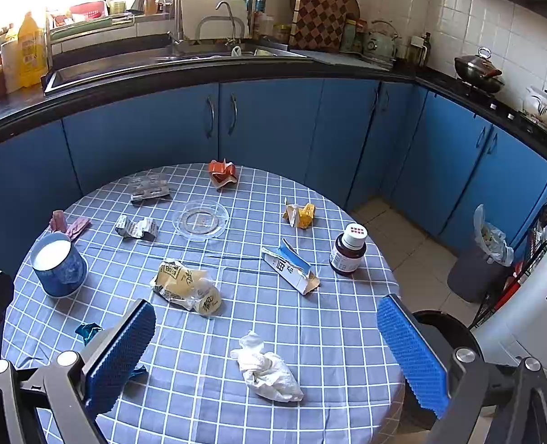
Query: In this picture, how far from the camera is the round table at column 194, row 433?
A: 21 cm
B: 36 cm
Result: A
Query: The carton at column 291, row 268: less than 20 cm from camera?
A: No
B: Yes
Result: A
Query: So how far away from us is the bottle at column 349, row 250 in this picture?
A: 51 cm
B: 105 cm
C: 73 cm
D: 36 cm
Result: D
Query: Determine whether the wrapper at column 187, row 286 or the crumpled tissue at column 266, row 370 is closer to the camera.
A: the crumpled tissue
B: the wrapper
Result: A
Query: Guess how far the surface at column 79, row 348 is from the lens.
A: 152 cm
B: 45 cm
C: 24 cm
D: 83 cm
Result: C
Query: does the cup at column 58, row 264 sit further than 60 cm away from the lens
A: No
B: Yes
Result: A
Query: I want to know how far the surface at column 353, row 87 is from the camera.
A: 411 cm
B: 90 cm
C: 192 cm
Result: B
